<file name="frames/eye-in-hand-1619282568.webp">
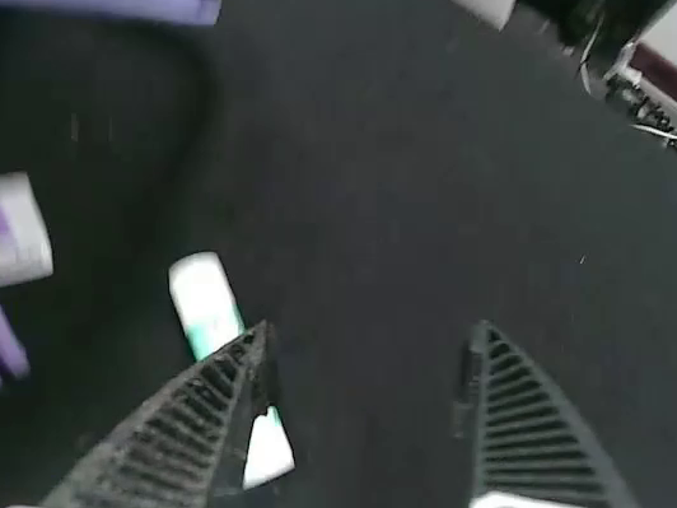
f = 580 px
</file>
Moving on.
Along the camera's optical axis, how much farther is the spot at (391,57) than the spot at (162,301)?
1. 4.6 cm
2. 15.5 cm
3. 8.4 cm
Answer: 3
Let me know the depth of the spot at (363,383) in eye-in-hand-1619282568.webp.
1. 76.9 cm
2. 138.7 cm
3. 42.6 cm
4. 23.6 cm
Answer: 4
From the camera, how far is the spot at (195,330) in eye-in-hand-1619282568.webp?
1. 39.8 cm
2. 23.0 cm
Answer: 2
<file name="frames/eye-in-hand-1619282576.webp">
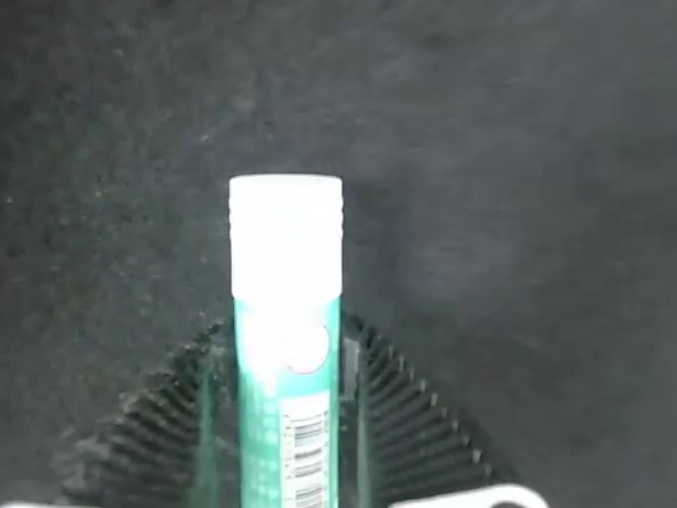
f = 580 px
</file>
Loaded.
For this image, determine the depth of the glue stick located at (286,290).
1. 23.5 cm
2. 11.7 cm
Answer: 2
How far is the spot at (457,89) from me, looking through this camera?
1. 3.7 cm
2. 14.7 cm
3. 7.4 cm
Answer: 2
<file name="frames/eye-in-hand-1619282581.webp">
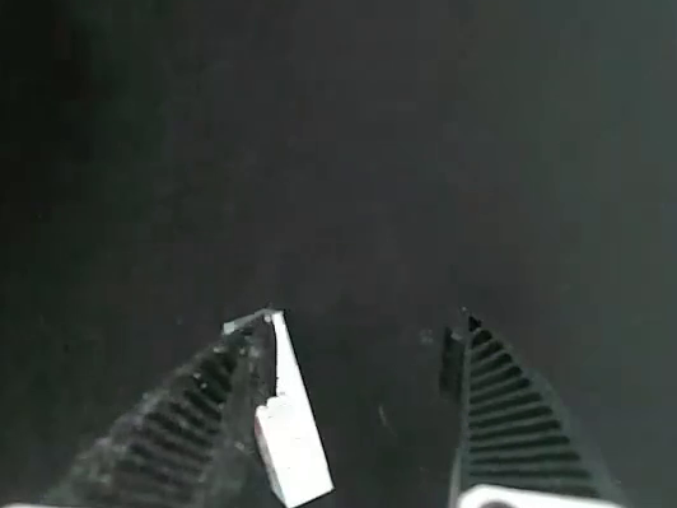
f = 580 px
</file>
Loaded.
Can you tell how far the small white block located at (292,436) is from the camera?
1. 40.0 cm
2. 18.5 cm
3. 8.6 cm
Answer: 2
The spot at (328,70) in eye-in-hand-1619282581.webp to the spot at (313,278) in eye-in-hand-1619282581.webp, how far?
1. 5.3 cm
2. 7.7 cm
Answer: 2
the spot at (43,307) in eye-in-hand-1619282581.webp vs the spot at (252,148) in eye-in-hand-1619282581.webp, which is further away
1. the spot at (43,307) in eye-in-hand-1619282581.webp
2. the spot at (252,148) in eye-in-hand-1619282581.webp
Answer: 2
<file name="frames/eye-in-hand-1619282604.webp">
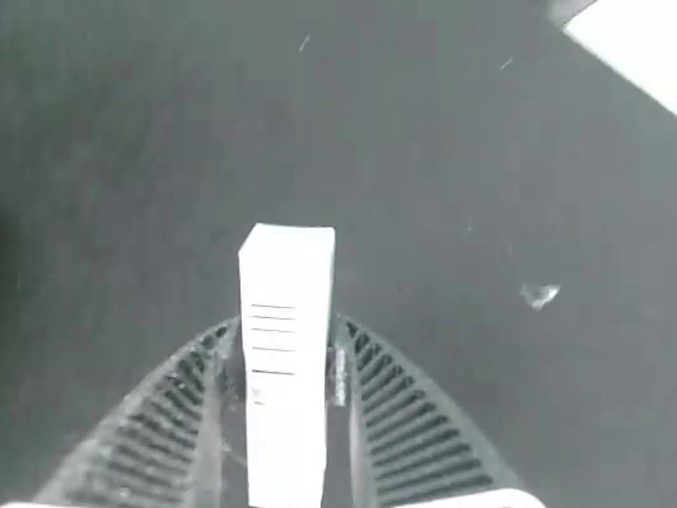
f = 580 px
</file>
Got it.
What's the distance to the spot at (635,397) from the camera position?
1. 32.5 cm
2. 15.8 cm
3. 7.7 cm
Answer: 1
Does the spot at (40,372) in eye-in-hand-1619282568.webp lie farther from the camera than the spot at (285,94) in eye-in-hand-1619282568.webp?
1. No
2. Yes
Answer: 1
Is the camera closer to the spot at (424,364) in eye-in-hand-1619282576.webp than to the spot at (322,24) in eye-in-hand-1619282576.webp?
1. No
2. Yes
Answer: 1
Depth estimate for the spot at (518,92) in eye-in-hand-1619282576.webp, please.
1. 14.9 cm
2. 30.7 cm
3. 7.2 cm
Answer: 1
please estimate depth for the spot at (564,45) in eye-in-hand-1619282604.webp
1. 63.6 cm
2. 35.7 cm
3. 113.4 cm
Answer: 2
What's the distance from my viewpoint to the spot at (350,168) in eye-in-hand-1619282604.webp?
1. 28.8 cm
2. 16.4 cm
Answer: 1
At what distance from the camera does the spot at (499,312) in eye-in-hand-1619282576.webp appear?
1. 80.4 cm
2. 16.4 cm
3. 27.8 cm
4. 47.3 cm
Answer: 2
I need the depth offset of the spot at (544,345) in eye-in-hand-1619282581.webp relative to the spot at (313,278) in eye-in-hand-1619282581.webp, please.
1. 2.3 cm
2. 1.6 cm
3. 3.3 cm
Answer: 3
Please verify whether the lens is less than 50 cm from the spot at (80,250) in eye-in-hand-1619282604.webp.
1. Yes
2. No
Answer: 1
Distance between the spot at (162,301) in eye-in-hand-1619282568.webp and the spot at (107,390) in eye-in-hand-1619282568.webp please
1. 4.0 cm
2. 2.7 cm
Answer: 1
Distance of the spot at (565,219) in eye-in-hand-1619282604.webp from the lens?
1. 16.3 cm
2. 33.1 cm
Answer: 2
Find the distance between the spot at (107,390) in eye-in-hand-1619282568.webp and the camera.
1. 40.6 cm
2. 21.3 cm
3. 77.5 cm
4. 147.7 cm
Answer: 2
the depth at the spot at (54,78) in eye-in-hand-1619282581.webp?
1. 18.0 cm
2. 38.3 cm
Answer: 1
